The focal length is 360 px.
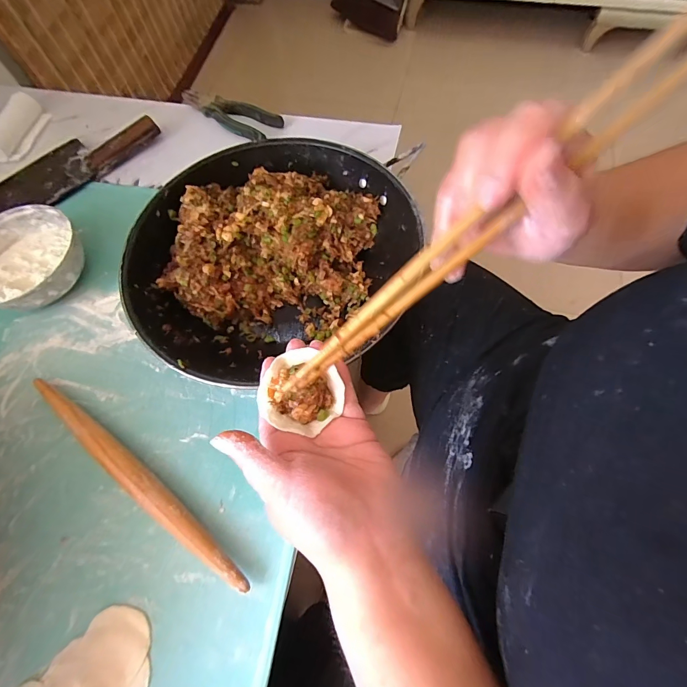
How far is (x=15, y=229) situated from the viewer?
49.1 centimetres

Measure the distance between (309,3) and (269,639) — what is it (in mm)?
2624

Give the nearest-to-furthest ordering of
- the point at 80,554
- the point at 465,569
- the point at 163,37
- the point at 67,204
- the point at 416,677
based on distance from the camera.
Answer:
1. the point at 416,677
2. the point at 465,569
3. the point at 80,554
4. the point at 67,204
5. the point at 163,37

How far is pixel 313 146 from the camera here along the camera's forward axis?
17.51 inches

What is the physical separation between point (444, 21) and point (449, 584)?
216.8cm

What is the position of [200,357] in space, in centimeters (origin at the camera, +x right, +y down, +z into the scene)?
(-14.7, 1.4, 37.3)

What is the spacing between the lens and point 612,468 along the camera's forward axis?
170 mm

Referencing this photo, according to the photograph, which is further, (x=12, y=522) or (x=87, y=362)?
(x=87, y=362)

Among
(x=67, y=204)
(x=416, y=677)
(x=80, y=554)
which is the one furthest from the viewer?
(x=67, y=204)

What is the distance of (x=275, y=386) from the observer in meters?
0.243

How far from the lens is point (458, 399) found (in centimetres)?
35.6

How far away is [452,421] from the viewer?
34.5 cm

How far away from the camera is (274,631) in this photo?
33.0 cm

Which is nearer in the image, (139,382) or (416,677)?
(416,677)

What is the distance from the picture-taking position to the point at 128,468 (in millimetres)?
363

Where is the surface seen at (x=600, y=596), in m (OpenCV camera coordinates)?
(0.105, 0.103, 0.149)

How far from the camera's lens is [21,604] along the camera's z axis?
34.1 centimetres

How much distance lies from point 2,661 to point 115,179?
58.9 centimetres

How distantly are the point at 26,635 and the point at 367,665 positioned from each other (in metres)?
0.356

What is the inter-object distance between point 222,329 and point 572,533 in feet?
1.241

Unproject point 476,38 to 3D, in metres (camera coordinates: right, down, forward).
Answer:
(0.606, -1.383, 1.652)

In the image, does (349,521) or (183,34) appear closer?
(349,521)

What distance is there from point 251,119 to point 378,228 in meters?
0.329
